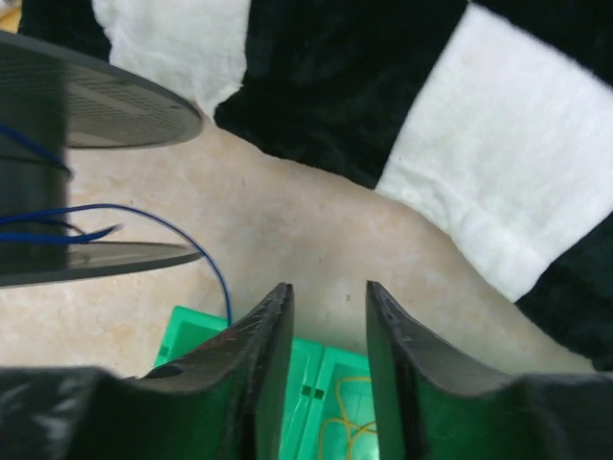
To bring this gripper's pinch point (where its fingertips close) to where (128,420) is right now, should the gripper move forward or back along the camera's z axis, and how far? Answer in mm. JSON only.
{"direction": "back", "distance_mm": 101}

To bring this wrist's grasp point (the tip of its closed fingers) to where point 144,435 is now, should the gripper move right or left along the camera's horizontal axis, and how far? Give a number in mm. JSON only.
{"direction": "left", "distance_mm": 28}

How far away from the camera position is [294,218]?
0.42 meters

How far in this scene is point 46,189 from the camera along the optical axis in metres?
0.18

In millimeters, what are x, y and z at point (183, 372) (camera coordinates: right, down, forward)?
(-22, 26, 76)

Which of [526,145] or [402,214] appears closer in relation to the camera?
[526,145]

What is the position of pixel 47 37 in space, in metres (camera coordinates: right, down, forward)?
(-0.229, -0.171, 0.385)

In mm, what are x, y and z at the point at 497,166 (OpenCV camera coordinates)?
(129, -43, 269)

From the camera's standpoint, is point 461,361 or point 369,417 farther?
point 369,417

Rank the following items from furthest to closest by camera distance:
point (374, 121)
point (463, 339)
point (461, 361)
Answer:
point (463, 339)
point (374, 121)
point (461, 361)

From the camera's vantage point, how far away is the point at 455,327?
1.248ft

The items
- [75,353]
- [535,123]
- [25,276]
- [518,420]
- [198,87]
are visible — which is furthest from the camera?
[75,353]

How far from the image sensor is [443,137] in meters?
0.27

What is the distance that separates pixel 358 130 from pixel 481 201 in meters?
0.10

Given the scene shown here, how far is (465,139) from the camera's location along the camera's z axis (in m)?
0.27

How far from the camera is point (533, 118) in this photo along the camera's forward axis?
244mm

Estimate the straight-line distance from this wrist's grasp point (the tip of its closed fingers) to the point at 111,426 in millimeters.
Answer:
106

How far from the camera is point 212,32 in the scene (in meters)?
0.31

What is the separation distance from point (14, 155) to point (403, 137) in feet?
0.72

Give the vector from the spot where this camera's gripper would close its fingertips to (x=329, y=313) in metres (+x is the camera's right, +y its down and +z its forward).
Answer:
(0.014, 0.058, 0.246)

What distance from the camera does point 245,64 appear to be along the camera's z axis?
32.6 centimetres

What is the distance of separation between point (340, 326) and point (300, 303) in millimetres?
44

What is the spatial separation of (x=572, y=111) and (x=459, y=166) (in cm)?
7.6

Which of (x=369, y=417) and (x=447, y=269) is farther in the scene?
(x=447, y=269)

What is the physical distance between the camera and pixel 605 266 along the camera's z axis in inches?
10.25

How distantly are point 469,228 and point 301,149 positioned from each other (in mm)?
140

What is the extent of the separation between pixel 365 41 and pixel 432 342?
229 mm
